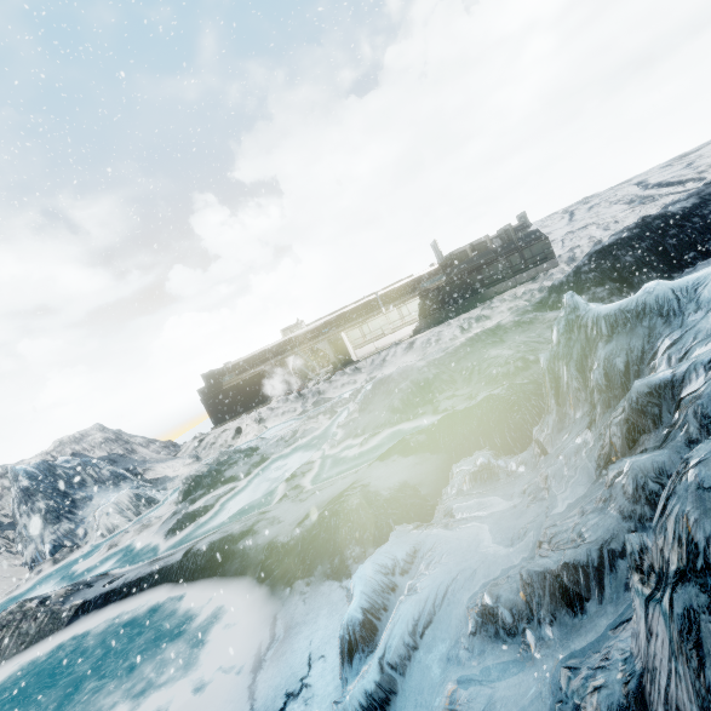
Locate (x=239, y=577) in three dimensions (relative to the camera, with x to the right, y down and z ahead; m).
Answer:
(-2.84, 5.45, 9.54)

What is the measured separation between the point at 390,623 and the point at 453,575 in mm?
1056

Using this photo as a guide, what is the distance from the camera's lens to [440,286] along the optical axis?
31.9 meters

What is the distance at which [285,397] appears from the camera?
30257 millimetres

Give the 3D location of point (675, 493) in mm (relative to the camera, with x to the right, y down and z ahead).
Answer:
(1530, 661, 1810)

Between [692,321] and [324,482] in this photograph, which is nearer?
[692,321]

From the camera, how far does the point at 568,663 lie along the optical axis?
313cm

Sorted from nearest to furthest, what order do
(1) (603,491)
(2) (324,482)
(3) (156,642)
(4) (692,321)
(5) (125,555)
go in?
(1) (603,491), (4) (692,321), (3) (156,642), (2) (324,482), (5) (125,555)

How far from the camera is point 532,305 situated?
2051cm

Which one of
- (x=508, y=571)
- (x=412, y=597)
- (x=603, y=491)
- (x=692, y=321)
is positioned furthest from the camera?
(x=412, y=597)

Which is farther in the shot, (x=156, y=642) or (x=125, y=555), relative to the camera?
(x=125, y=555)

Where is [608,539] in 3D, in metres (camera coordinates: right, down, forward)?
(2.21, 1.61, 3.32)

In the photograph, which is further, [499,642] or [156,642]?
[156,642]

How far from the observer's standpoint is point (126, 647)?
944 cm

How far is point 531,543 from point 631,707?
2.34 m

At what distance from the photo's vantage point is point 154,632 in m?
9.42

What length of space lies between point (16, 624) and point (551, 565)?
16.2m

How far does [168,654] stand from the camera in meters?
8.34

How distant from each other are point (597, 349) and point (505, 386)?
5252 millimetres

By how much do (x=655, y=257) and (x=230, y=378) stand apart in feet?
103

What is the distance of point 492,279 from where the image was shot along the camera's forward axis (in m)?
31.5

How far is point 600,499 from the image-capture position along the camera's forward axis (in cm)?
364

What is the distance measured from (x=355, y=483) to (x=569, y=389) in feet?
21.8
